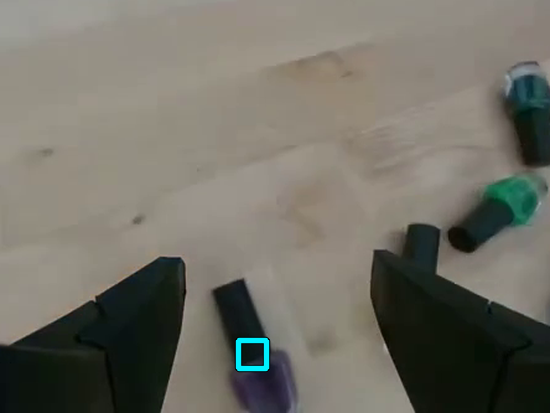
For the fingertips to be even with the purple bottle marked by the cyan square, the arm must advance 3 centimeters.
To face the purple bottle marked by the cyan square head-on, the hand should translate 1 centimeter left and 6 centimeters down.
